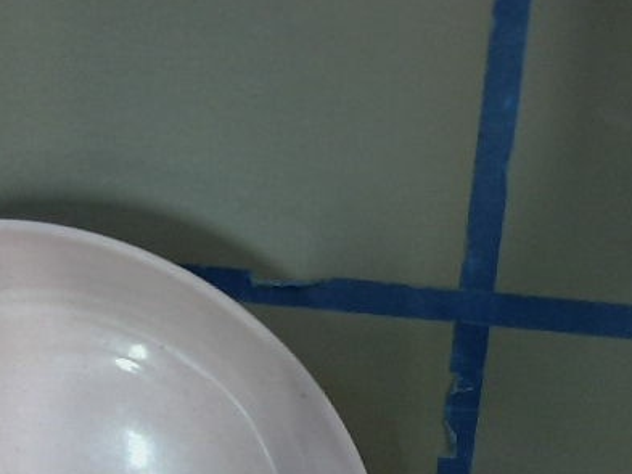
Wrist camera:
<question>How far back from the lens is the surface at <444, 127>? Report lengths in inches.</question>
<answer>8.1</answer>
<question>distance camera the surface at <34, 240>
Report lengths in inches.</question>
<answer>7.8</answer>
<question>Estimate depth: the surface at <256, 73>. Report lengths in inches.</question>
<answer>8.1</answer>
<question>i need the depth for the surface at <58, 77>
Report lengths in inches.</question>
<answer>8.3</answer>
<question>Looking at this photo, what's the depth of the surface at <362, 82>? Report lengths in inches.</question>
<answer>8.1</answer>
